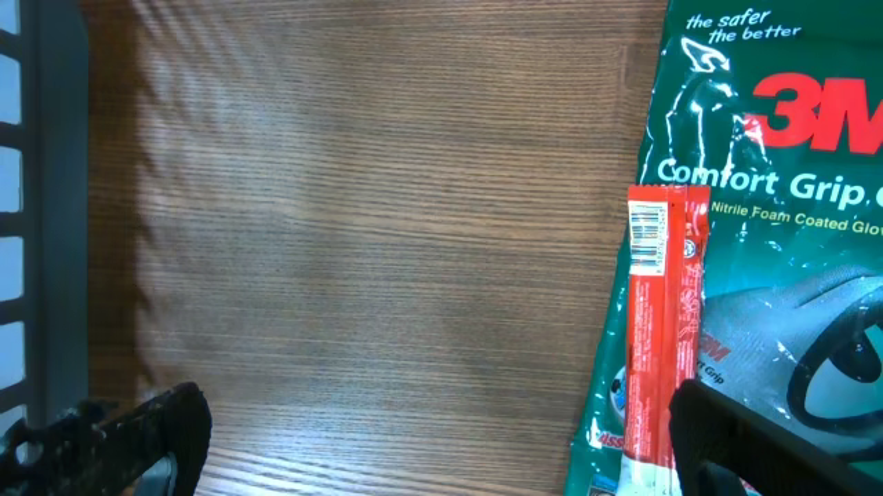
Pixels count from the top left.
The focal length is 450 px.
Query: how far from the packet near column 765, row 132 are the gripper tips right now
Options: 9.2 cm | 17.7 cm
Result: 17.7 cm
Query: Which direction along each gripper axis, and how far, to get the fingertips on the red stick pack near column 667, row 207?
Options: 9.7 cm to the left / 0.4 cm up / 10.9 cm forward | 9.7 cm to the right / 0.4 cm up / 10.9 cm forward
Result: 9.7 cm to the right / 0.4 cm up / 10.9 cm forward
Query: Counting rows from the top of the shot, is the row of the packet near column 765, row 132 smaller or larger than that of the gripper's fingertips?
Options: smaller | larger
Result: smaller
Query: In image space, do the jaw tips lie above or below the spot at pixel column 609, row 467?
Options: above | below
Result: above
